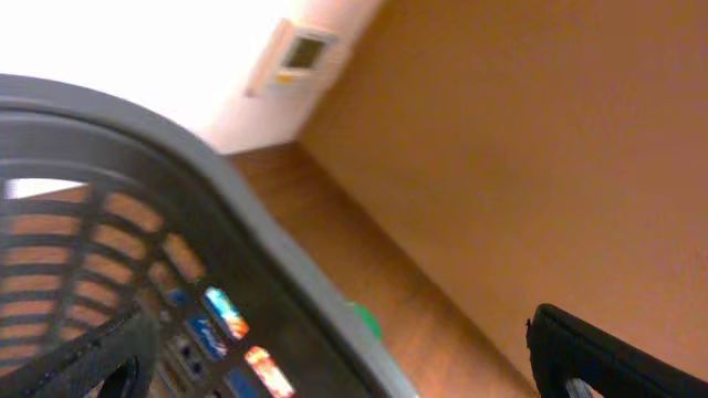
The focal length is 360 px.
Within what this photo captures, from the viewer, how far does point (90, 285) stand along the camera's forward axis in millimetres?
208

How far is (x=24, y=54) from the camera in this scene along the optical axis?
0.289m

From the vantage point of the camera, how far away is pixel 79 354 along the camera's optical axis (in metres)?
0.063

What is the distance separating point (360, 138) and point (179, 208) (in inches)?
22.94

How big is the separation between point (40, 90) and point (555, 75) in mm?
615

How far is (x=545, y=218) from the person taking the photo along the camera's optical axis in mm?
612

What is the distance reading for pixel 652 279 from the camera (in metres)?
0.563

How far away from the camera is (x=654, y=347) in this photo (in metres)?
0.587

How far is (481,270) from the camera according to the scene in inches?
27.17

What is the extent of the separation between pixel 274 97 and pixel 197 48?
20.3 centimetres

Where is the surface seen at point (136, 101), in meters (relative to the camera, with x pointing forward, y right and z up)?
(0.402, -0.247, 0.111)

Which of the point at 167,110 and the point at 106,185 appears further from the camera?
the point at 167,110

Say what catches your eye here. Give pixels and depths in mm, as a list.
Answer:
- small pale wall plate (295,54): 549 mm

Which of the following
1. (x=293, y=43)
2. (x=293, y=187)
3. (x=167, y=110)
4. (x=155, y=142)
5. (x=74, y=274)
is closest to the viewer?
(x=155, y=142)

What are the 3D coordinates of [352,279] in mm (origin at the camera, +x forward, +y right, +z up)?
(594, -5, -132)

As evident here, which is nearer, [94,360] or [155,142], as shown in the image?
[94,360]

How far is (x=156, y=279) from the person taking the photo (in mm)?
194

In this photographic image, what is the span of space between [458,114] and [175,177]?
1.815 ft
